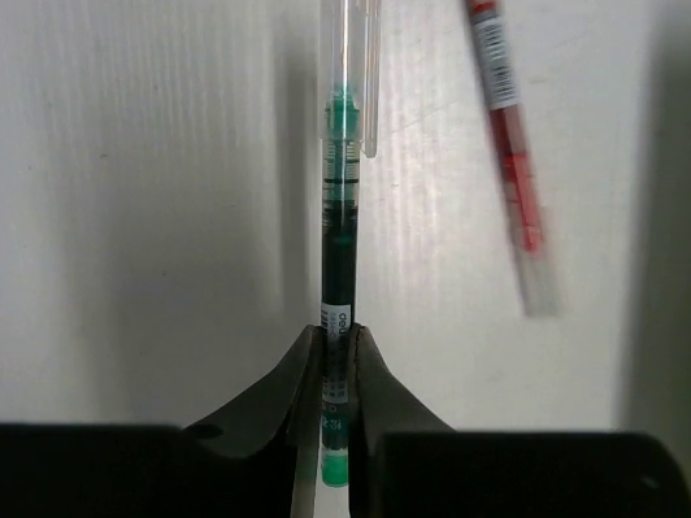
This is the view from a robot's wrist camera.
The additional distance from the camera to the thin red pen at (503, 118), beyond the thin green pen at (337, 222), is 48 mm.
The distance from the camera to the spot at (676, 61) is 197 mm.
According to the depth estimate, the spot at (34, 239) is 188 mm from the camera.
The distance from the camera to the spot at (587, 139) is 199 mm.
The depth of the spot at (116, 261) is 192 mm.
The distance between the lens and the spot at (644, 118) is 200 mm.
